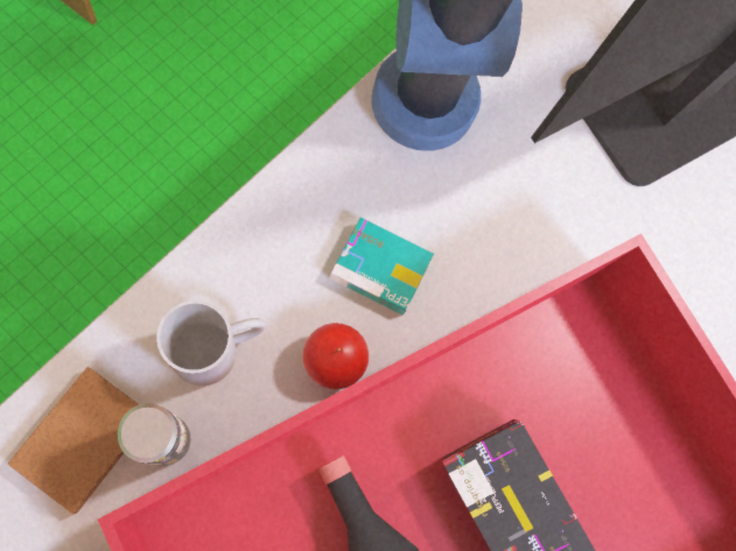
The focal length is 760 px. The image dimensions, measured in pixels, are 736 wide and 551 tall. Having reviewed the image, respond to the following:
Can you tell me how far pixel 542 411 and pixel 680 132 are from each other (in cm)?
39.8

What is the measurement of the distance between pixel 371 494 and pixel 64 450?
323 mm

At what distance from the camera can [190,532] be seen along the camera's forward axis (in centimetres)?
77.5

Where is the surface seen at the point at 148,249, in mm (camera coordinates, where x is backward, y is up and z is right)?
(-1557, 53, -456)

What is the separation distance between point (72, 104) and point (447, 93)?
107.6 centimetres

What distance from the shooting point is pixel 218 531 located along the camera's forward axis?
2.554 feet

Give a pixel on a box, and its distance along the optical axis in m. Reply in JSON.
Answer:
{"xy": [381, 266], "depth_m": 0.853}

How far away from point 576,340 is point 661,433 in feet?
0.45

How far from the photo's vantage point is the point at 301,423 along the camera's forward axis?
70.4 cm

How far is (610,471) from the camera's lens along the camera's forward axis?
0.85m

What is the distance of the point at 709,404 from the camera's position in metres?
0.81

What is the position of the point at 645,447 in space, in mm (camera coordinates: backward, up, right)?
(-860, -193, 309)

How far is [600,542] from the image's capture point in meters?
0.83

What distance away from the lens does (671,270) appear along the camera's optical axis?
3.031 feet

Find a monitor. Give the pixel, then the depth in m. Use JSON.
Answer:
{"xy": [673, 32], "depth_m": 0.681}

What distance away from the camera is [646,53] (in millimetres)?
697
